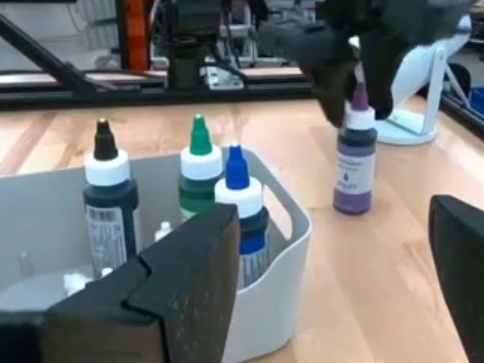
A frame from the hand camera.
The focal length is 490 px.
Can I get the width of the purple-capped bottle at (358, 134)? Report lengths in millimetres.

Looks like 33 mm.

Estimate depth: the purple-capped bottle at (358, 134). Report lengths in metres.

Looks like 0.416 m.

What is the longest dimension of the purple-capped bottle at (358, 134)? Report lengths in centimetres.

I make the purple-capped bottle at (358, 134) about 11.8 cm.

